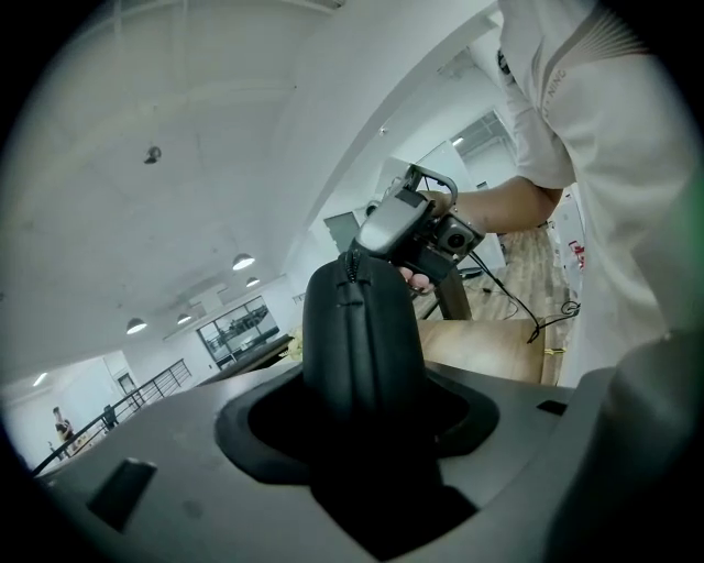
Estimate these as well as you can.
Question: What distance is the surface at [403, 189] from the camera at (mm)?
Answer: That's 126 mm.

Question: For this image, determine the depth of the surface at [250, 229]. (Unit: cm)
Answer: Approximately 390.5 cm.

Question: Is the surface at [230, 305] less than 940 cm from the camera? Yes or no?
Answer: yes

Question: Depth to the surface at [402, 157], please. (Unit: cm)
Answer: Depth: 272.6 cm.

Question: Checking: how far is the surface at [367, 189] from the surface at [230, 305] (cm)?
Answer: I get 592.7 cm.

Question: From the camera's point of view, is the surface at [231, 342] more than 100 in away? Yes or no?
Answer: yes

